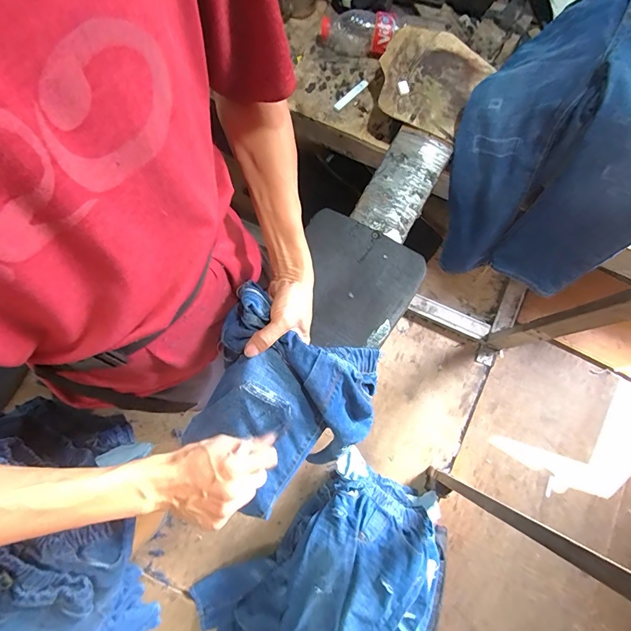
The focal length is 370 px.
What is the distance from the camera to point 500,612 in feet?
4.275

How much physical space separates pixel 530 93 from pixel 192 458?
2.149ft

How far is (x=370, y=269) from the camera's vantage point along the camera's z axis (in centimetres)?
56.5

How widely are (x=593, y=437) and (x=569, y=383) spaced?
0.668 ft

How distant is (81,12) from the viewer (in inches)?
7.11

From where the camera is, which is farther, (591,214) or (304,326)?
(591,214)

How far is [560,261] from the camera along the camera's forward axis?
0.689 m

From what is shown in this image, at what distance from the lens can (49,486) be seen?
0.347 m

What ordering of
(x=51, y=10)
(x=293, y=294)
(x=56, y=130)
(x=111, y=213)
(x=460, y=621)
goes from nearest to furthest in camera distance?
(x=51, y=10) → (x=56, y=130) → (x=111, y=213) → (x=293, y=294) → (x=460, y=621)

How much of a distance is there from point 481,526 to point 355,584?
617 millimetres

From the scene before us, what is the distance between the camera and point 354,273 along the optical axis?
1.850 feet

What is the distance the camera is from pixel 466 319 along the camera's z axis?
141.9cm

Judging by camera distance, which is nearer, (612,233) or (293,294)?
(293,294)

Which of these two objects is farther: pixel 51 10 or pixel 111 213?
pixel 111 213

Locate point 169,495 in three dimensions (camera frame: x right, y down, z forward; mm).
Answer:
(-158, 195, 398)

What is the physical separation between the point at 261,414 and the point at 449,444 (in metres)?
1.164

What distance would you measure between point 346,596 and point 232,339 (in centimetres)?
96.0

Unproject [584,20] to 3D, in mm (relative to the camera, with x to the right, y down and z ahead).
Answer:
(359, -394, 493)

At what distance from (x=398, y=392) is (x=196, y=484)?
113.4 cm

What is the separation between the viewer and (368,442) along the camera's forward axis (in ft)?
4.550

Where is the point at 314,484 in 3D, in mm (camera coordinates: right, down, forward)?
(-4, 628, 1374)

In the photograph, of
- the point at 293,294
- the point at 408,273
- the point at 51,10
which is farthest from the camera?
the point at 408,273

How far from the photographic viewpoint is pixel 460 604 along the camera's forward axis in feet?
4.310
